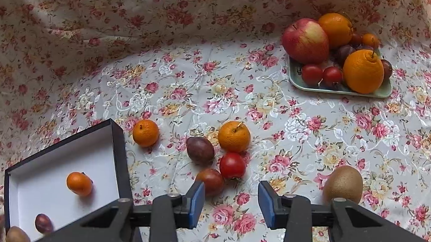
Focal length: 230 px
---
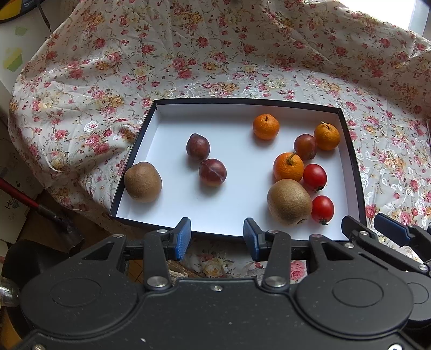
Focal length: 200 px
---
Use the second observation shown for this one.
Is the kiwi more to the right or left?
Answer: left
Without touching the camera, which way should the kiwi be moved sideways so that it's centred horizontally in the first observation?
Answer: left
